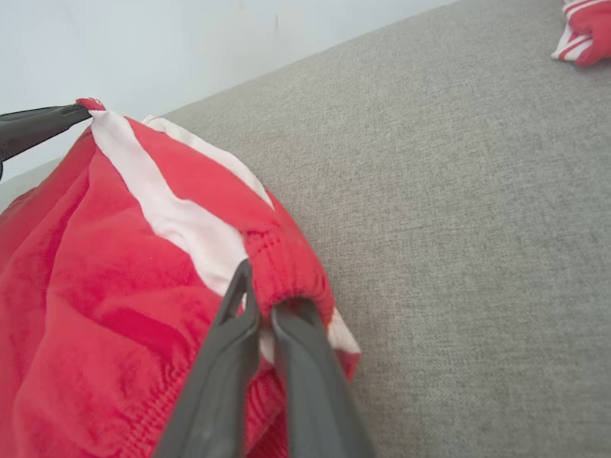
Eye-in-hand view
distance from camera to pixel (548, 376) - 10.7 centimeters
pixel (565, 376) camera depth - 10.6 centimeters
farther from viewpoint pixel (163, 168) vs pixel (342, 284) - pixel (163, 168)
